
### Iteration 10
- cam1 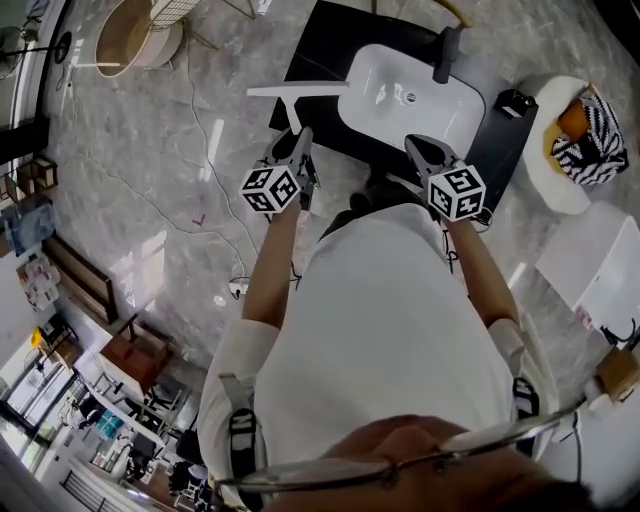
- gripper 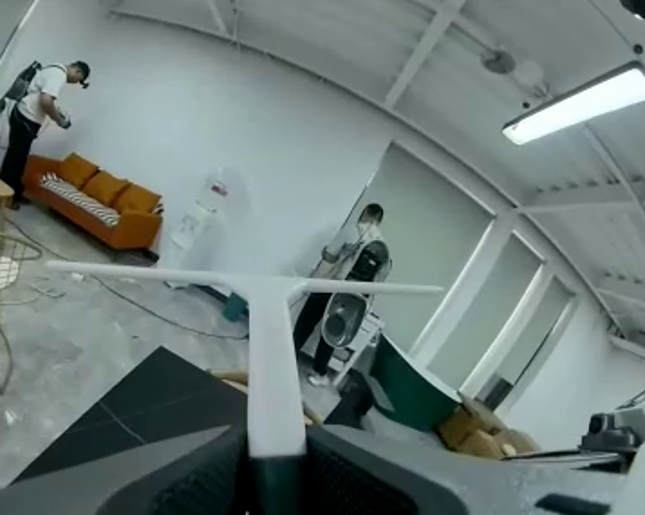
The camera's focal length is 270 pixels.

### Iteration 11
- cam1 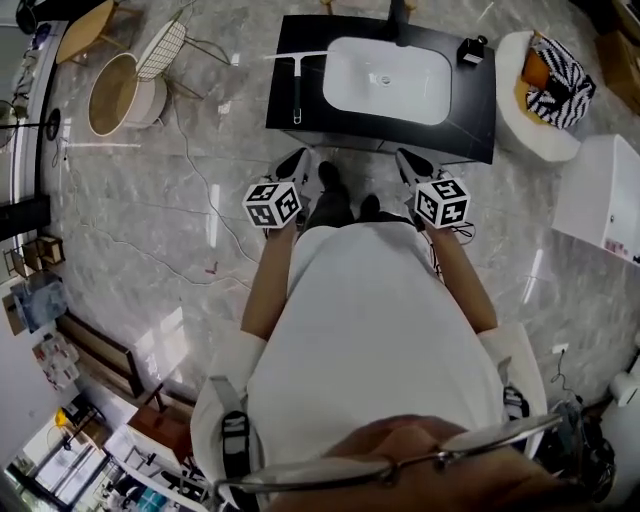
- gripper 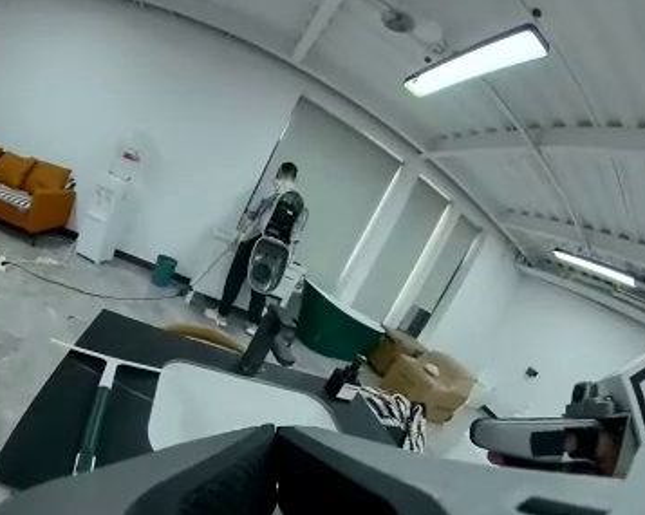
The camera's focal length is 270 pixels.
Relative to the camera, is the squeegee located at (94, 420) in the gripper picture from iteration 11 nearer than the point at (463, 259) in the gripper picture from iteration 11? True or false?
true
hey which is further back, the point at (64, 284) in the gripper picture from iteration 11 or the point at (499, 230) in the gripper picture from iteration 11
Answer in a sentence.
Of the point at (64, 284) in the gripper picture from iteration 11 and the point at (499, 230) in the gripper picture from iteration 11, the one farther from the camera is the point at (499, 230) in the gripper picture from iteration 11.
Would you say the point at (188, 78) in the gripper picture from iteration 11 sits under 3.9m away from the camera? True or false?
true
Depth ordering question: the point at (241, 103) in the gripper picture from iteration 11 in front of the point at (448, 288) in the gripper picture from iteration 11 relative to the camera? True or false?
true
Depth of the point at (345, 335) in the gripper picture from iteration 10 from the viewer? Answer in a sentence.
The scene depth at the point at (345, 335) in the gripper picture from iteration 10 is 2.10m.
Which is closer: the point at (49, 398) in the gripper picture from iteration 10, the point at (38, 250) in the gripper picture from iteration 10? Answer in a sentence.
Between the point at (49, 398) in the gripper picture from iteration 10 and the point at (38, 250) in the gripper picture from iteration 10, the one more in the foreground is the point at (49, 398) in the gripper picture from iteration 10.
